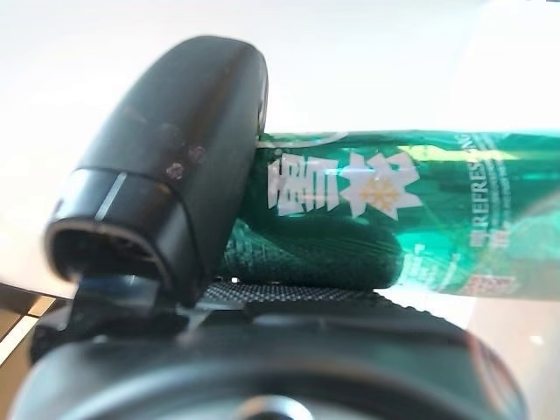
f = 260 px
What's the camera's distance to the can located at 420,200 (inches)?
2.9 in
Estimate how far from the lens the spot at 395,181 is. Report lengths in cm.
7.4 cm
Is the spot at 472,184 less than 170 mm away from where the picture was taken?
yes
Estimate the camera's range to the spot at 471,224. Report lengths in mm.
74 mm
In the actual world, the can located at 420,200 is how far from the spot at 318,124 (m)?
0.194 m
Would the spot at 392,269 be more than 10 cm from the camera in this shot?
no
